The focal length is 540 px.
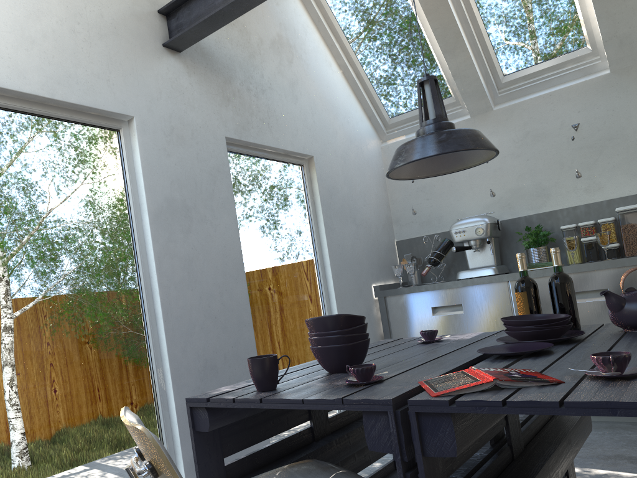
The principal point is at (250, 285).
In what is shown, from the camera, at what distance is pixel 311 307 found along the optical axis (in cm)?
394

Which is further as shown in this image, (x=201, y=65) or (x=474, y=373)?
(x=201, y=65)

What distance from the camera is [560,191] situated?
4.09 m

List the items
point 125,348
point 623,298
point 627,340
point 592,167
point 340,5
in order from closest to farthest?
point 627,340 → point 623,298 → point 125,348 → point 592,167 → point 340,5

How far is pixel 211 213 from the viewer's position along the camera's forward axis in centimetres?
317

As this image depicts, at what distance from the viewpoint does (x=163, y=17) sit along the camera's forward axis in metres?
3.09

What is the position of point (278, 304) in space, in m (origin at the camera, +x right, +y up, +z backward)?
(0.18, -0.12, -3.66)

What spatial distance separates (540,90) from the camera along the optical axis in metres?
4.19

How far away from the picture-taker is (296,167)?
4039 mm

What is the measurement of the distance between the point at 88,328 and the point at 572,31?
3.91m

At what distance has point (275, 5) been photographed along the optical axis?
3992 millimetres

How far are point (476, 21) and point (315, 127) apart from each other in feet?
4.59

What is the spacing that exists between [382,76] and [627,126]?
72.9 inches

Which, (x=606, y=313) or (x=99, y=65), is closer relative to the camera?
(x=99, y=65)

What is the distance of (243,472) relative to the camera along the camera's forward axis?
2.01 metres

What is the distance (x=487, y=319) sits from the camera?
397cm

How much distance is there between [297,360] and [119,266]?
1.51 m

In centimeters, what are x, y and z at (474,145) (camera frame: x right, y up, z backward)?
(81, 50, -196)

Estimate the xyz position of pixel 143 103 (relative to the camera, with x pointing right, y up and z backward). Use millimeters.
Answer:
(-562, 967, -2887)

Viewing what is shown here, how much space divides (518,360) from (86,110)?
7.15 ft

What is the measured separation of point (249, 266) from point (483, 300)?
179 centimetres

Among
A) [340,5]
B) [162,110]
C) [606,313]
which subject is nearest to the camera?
[162,110]

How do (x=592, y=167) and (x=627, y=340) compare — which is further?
(x=592, y=167)
